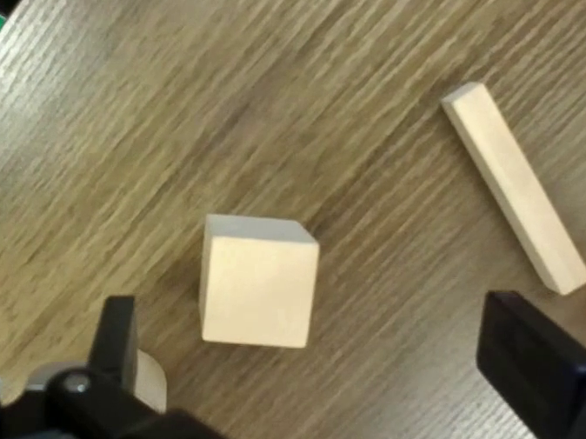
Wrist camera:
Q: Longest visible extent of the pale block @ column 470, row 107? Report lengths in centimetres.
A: 7.3
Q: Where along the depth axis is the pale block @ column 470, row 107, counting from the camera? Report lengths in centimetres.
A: 18.3
